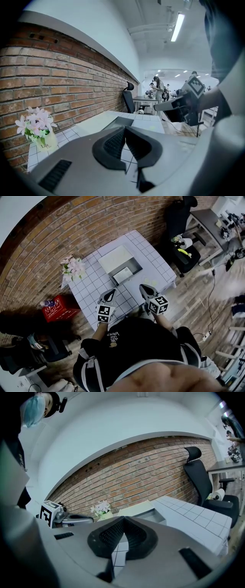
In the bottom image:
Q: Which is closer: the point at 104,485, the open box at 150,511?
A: the open box at 150,511
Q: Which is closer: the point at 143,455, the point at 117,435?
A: the point at 117,435
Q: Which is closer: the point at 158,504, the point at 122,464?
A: the point at 158,504
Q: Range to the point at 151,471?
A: 23.0in
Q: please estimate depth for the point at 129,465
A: 24.0in
